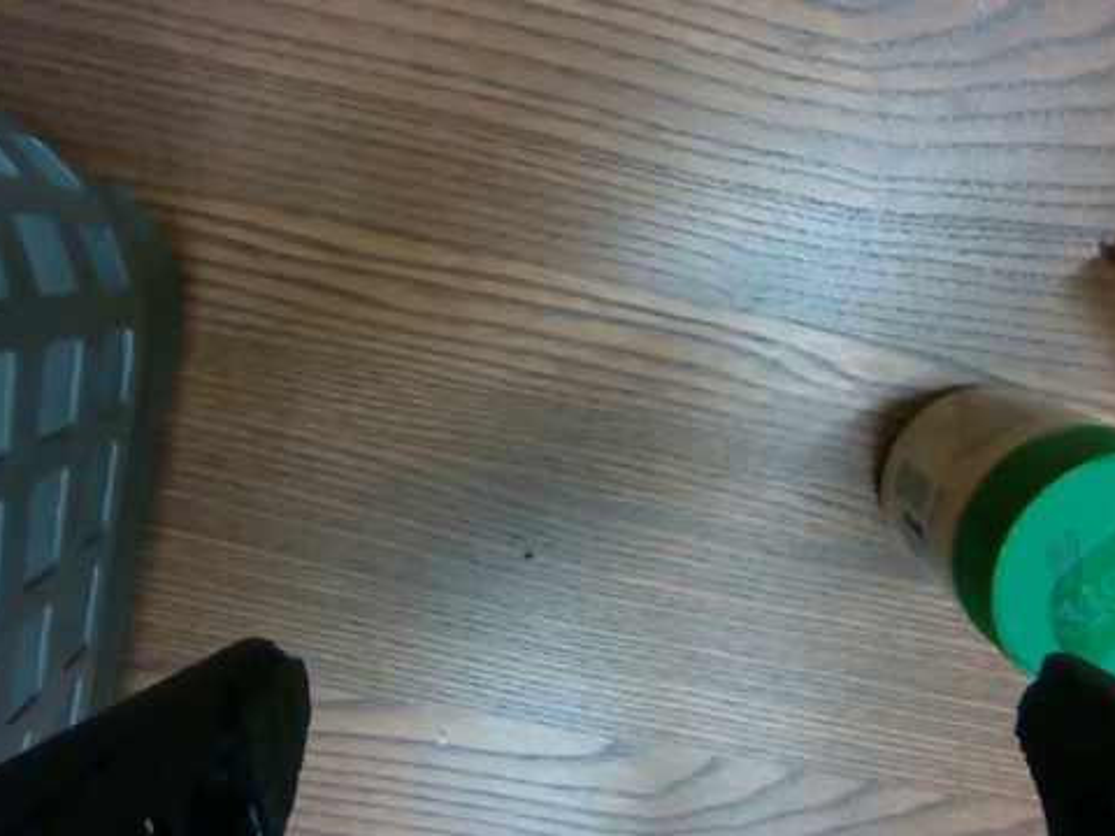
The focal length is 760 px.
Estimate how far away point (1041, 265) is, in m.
0.25
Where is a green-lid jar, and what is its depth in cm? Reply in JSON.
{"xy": [1081, 532], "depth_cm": 17.8}
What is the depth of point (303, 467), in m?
0.25
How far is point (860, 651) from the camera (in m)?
0.27
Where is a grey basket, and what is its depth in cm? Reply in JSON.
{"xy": [42, 277], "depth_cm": 15.8}
